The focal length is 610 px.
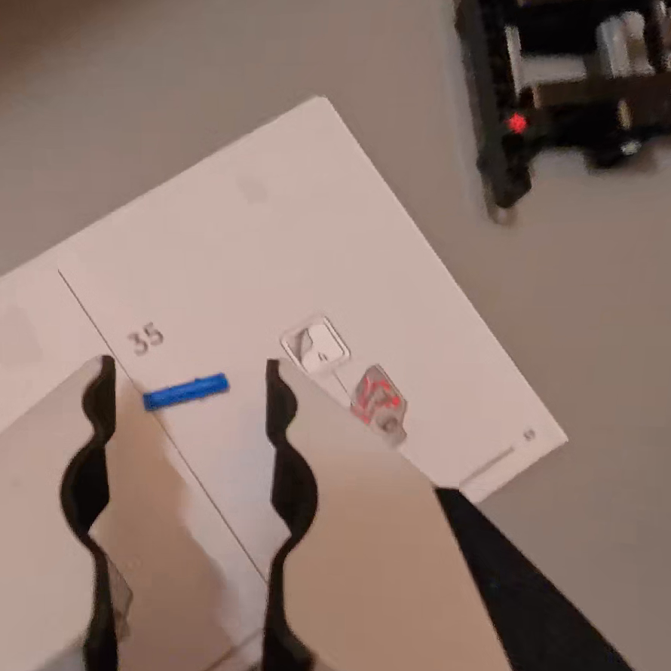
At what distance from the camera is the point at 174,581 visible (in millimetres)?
151

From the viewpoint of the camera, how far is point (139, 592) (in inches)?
5.78

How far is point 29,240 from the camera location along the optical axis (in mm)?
165

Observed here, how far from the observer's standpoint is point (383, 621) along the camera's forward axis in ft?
0.238

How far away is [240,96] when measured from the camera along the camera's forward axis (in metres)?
0.198

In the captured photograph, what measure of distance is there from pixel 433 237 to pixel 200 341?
8.0cm

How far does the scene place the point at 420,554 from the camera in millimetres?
84

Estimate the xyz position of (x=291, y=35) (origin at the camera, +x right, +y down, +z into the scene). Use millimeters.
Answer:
(-18, -92, 210)

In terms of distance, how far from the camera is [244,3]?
0.208m

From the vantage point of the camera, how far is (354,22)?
0.715 ft

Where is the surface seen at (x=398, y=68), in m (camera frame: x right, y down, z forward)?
(0.015, -0.082, 0.218)

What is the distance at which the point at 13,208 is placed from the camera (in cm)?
16.6

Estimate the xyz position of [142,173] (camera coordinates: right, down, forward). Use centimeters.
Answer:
(-5.9, -4.7, 18.2)
